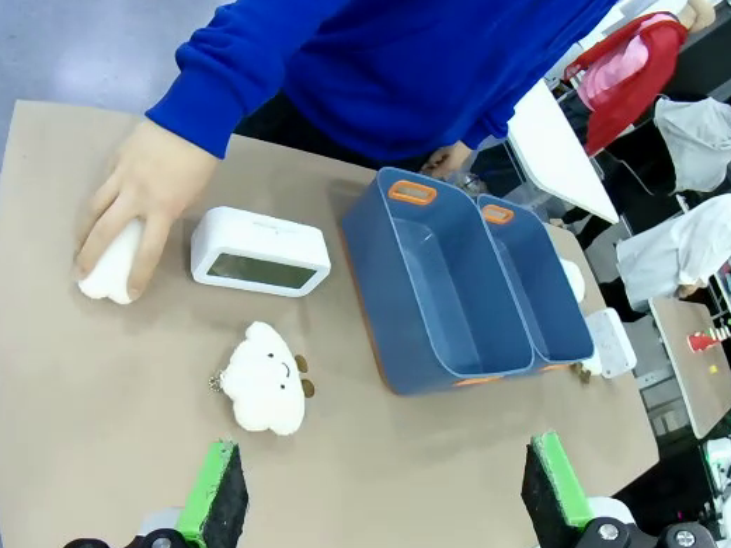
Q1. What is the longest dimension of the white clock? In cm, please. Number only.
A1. 14

